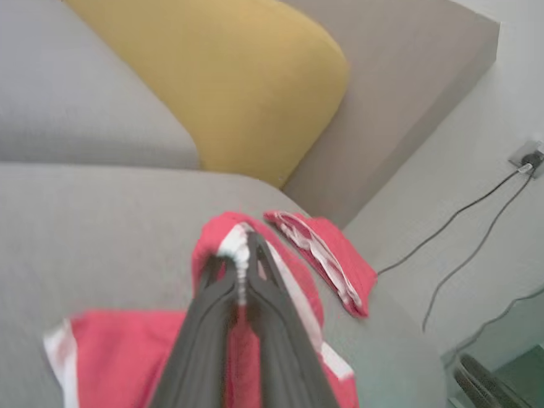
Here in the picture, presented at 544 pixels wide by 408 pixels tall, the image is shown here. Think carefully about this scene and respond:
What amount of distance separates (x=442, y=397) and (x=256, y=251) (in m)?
0.469

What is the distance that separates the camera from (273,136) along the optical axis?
72.6cm

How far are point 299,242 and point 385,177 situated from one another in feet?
2.100

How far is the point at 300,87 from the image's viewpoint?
2.215 ft

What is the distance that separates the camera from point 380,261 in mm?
1051

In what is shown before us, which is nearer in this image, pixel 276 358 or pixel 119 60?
pixel 276 358

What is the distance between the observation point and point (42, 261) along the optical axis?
195mm

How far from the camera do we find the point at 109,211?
277mm

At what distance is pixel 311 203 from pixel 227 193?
0.504 m

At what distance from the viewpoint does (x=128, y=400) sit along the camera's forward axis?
6.06 inches

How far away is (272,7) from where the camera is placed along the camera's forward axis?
0.680 m

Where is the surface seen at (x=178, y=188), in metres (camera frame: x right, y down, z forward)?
(-0.125, -0.021, 0.399)

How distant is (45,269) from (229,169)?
0.555m

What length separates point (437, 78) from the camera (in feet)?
2.485

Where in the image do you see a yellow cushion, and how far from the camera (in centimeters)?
[227, 75], 69.3 centimeters

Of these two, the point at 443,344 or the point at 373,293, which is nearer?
the point at 373,293

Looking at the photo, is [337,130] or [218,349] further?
[337,130]

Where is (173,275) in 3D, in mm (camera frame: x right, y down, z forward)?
(-86, 63, 256)
